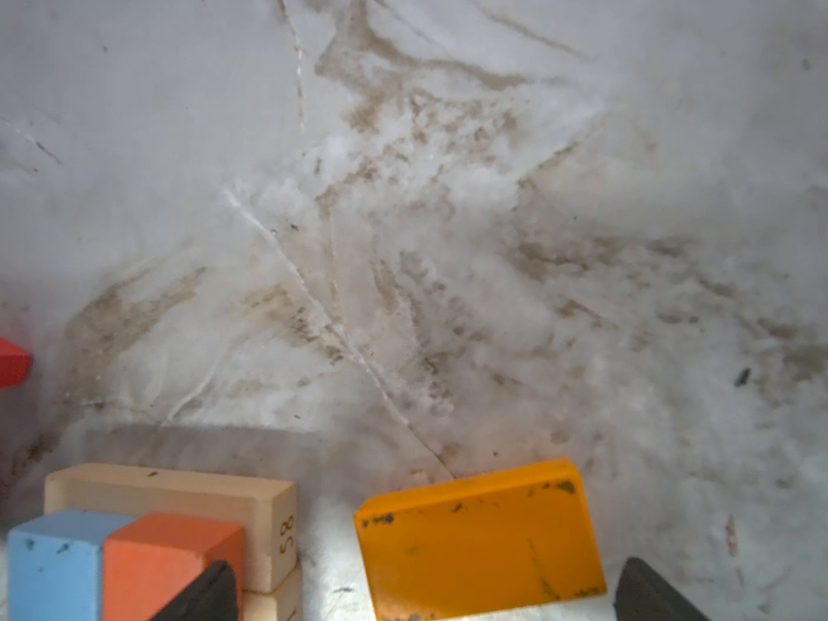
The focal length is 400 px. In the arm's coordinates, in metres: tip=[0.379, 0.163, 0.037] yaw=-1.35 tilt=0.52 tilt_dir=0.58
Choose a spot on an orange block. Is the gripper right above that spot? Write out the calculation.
Orange block: pixel (474, 545)
Spot straight below the gripper: (428, 567)
Error right in the image ≈ 0.012 m
Error up in the image ≈ 0.006 m
Image right, in the arm's axes = (cos(yaw), sin(yaw)) = (cos(-1.35), sin(-1.35)) = (0.219, -0.976)
Image up, in the arm's axes = (-sin(yaw), cos(yaw)) = (0.976, 0.219)
Move = error right × image right + error up × image up = 0.012 × (0.219, -0.976) + 0.006 × (0.976, 0.219) = (0.008, -0.010) m
New position = tip + move = (0.379, 0.163) + (0.008, -0.010) = (0.387, 0.153) m
Distance to move = √(0.008² + (-0.010)²) = 0.013 m
Lined up (within 0.02 m)? 0.013 < 0.02, so yes
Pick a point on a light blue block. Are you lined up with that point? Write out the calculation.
Light blue block: pixel (52, 545)
Spot straight below the gripper: (428, 567)
Error right in the image ≈ -0.091 m
Error up in the image ≈ 0.005 m
Image right, in the arm's axes = (cos(yaw), sin(yaw)) = (cos(-1.35), sin(-1.35)) = (0.219, -0.976)
Image up, in the arm's axes = (-sin(yaw), cos(yaw)) = (0.976, 0.219)
Move = error right × image right + error up × image up = -0.091 × (0.219, -0.976) + 0.005 × (0.976, 0.219) = (-0.015, 0.090) m
New position = tip + move = (0.379, 0.163) + (-0.015, 0.090) = (0.364, 0.253) m
Distance to move = √((-0.015)² + 0.090²) = 0.091 m
Lined up (within 0.02 m)? 0.091 ≥ 0.02, so no
